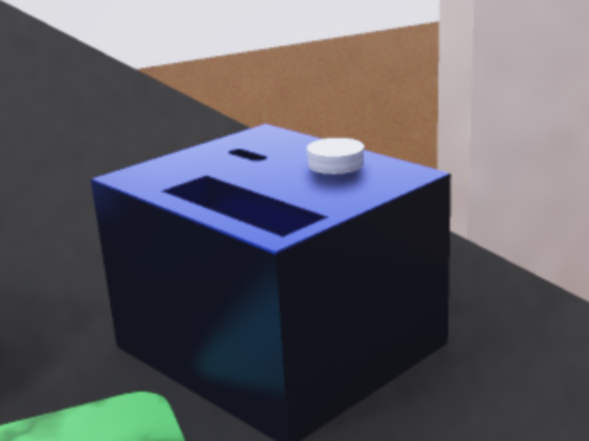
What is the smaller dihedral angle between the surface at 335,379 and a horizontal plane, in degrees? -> 90 degrees.
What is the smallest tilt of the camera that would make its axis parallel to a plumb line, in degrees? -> 67 degrees.
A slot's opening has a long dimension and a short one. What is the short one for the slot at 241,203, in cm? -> 2 centimetres.
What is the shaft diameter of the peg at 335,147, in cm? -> 2 centimetres.
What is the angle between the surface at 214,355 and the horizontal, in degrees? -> 90 degrees.
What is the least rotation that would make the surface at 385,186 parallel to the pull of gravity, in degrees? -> 90 degrees.
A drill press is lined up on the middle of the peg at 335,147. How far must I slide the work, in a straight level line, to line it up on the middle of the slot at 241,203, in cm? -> 4 centimetres.
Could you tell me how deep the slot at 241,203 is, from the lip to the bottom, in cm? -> 1 centimetre.
